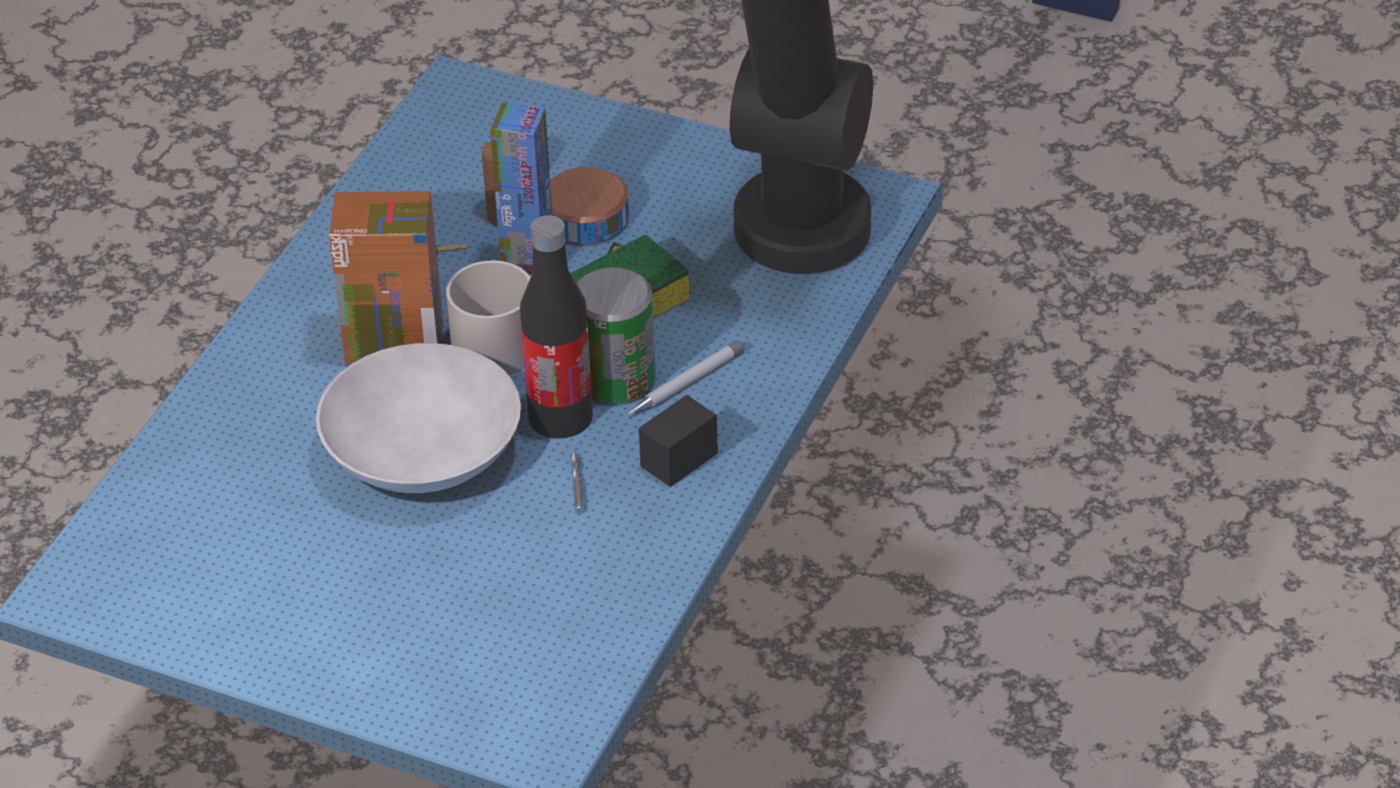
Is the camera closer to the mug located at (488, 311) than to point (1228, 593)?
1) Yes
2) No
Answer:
1)
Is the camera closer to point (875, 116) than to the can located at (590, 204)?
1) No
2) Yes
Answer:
1)
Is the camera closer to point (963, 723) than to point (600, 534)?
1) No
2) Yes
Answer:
1)
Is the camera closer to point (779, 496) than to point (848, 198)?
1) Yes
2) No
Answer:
2)
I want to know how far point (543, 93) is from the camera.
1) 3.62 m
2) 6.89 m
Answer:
1)
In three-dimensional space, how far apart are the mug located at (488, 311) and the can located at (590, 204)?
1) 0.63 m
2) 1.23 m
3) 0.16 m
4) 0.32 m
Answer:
3)
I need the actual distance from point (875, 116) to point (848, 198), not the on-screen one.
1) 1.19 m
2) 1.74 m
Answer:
1)
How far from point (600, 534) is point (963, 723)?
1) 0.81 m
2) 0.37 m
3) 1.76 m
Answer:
1)
